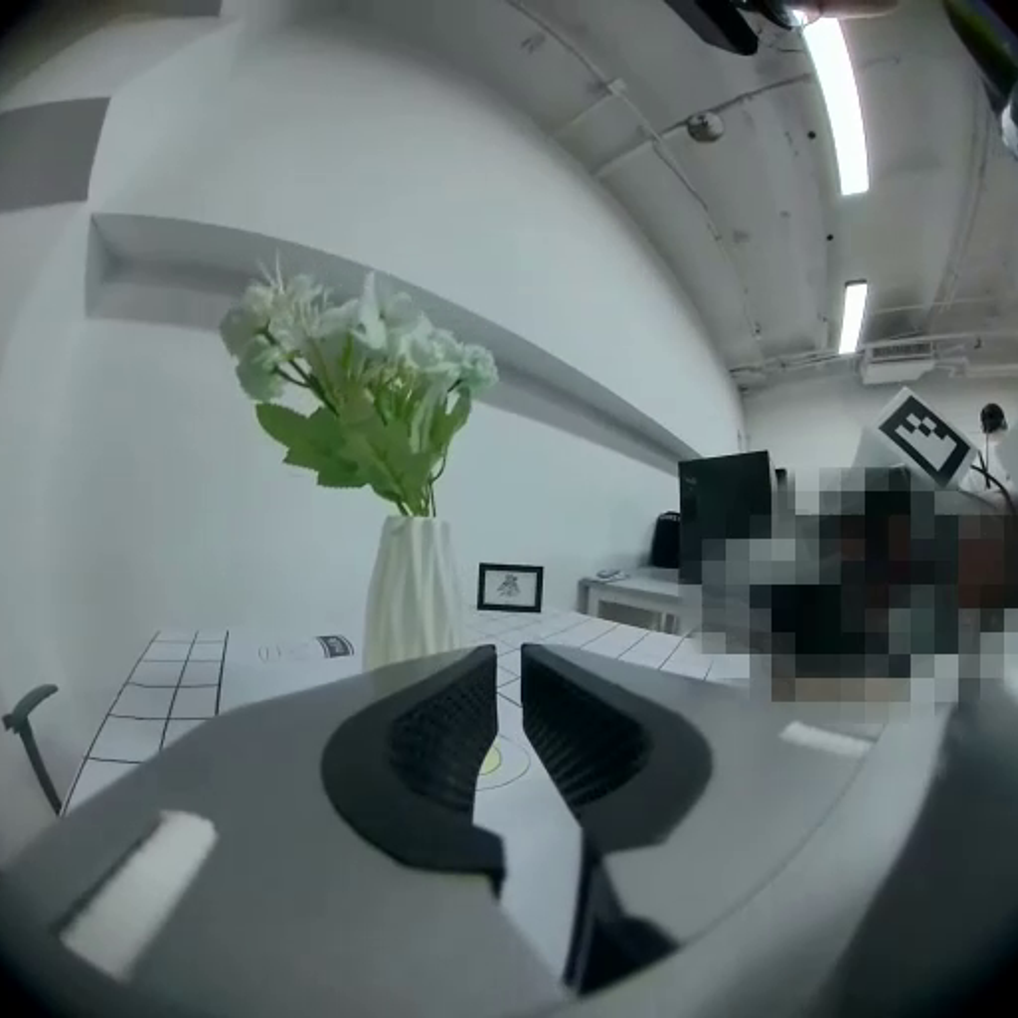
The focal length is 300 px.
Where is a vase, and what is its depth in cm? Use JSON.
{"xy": [412, 599], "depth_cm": 16.9}
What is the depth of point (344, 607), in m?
0.601
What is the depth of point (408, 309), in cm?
14.0
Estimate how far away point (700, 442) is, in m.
1.897
